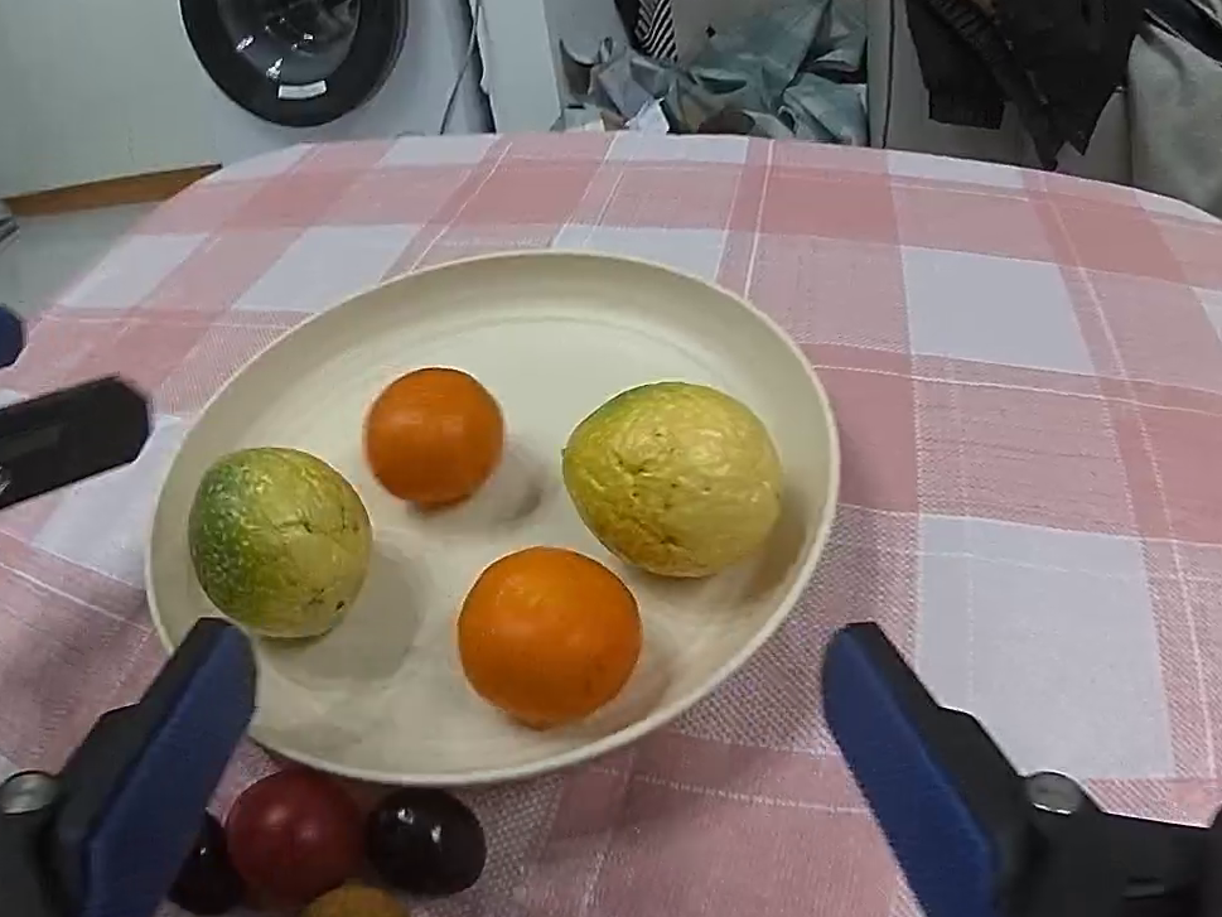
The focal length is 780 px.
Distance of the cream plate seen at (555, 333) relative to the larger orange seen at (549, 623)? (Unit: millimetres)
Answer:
Approximately 136 millimetres
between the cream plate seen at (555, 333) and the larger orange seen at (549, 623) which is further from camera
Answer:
The cream plate
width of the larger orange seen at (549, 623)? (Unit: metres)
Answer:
Approximately 0.039 metres
